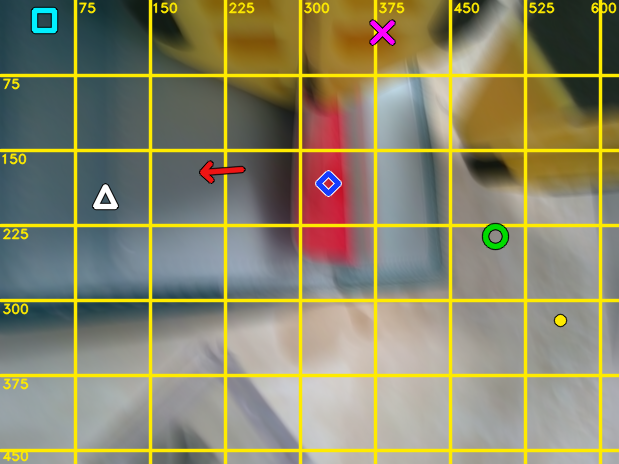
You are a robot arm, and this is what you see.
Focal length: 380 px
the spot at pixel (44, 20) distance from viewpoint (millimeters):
65
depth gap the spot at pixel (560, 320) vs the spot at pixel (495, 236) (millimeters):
79
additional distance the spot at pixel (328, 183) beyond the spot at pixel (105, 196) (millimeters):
30
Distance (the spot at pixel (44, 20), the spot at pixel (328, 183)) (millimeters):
65
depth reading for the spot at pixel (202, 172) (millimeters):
80
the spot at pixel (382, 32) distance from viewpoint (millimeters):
70
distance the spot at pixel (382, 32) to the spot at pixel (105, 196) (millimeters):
59
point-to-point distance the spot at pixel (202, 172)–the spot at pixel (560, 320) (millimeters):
316
